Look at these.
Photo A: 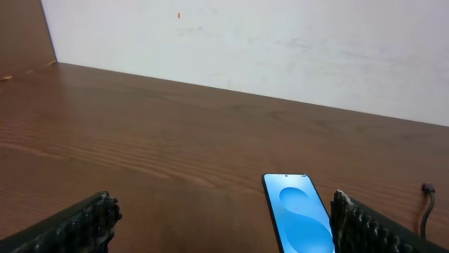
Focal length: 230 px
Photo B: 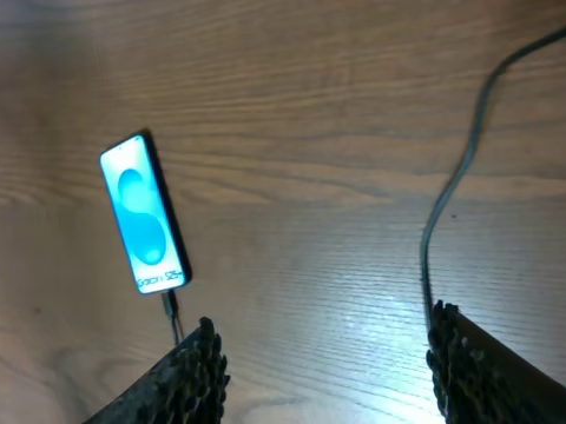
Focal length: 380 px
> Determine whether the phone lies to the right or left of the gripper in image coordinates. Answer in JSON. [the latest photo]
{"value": "left"}
